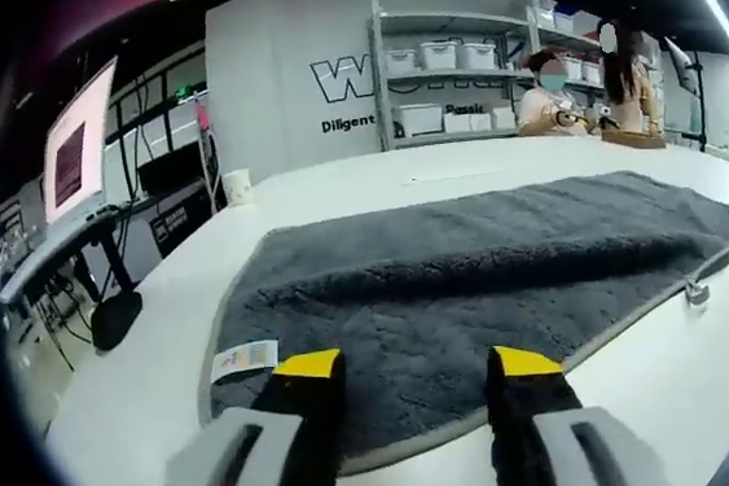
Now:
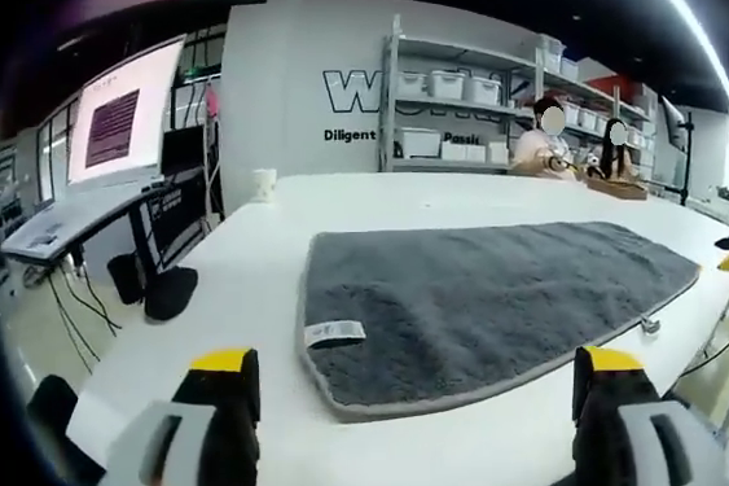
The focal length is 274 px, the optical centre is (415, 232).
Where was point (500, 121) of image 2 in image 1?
[502, 85]
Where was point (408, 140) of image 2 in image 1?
[408, 118]
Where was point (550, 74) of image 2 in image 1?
[545, 30]
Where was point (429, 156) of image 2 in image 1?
[432, 131]
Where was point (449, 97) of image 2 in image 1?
[444, 68]
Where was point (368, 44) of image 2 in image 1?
[352, 30]
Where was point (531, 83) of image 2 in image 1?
[527, 43]
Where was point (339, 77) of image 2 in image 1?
[328, 67]
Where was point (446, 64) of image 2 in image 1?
[435, 36]
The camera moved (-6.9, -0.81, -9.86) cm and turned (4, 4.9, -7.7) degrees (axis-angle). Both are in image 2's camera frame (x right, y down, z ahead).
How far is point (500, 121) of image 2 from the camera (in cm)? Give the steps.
In image 1: (502, 85)
Lens distortion: too large to triangulate
Estimated depth ~ 303.7 cm
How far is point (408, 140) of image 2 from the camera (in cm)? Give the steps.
In image 1: (408, 118)
Lens distortion: small
Corrected for the turn = (408, 118) rotated by (-4, -4.9, 7.7) degrees = (399, 138)
Shift in x = 399 - 408 = -9 px, too small to triangulate
Estimated depth ~ 244.1 cm
